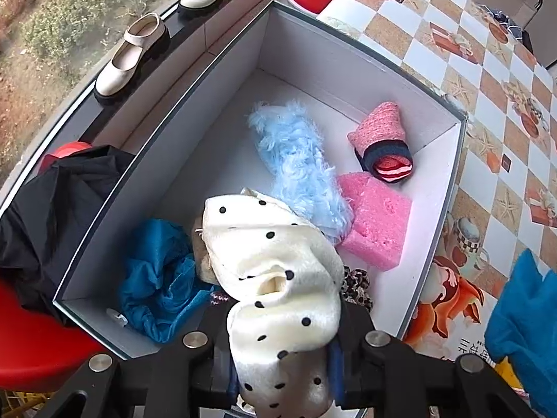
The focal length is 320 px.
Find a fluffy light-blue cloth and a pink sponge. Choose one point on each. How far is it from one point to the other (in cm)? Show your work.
Fluffy light-blue cloth: pixel (300, 163), depth ≈ 25.4 cm
Pink sponge: pixel (377, 230), depth ≈ 24.9 cm
Gap across the image ≈ 8.3 cm
Depth gap = 25.4 - 24.9 = 0.5 cm
Straight-line distance = √(gap across the image² + depth gap²) = √(8.3² + 0.5²) = 8.3 cm
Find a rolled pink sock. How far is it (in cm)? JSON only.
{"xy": [385, 142], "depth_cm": 26.9}
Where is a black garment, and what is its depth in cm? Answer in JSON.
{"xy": [52, 224], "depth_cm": 36.6}
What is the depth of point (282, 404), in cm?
7.9
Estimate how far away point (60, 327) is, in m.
0.40
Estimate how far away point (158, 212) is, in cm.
26.4
